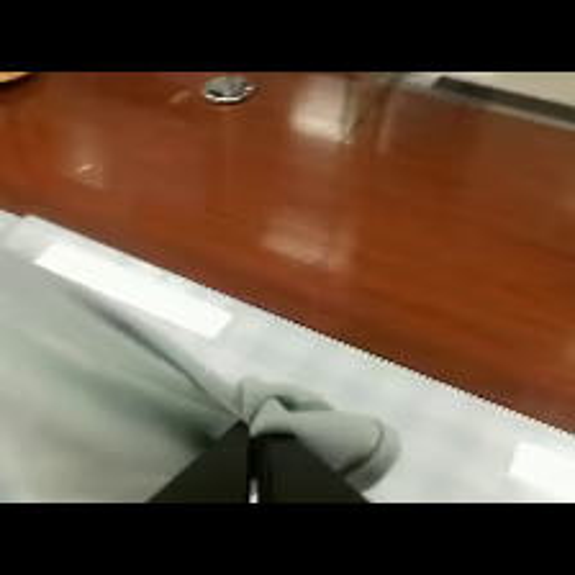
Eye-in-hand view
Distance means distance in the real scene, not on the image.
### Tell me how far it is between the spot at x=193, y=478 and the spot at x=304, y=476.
2.7 cm.

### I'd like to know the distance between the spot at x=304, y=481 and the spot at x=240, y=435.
3.9 cm.

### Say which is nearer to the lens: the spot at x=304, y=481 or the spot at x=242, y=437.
The spot at x=304, y=481.

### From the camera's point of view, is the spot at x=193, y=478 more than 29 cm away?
No.

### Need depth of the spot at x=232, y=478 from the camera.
14.3 cm.

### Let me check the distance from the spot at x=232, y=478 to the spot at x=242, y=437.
3.2 cm.

